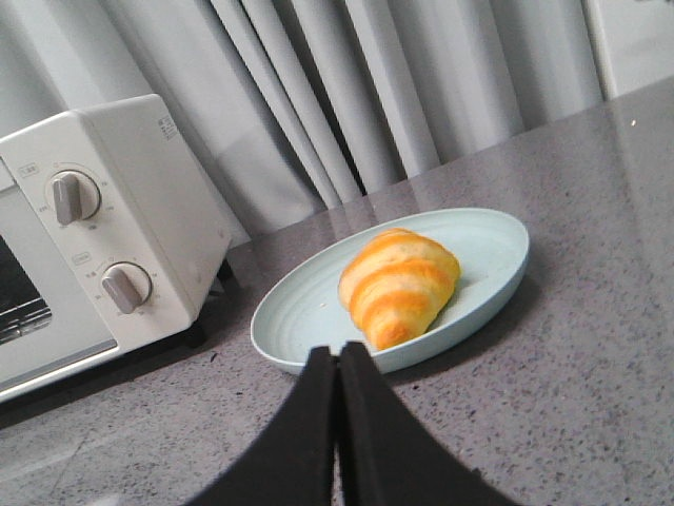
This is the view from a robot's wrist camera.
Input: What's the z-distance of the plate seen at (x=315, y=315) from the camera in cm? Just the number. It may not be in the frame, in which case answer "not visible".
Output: 39.7
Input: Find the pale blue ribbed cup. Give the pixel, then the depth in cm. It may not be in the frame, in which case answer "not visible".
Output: not visible
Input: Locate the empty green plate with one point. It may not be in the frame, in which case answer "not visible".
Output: not visible
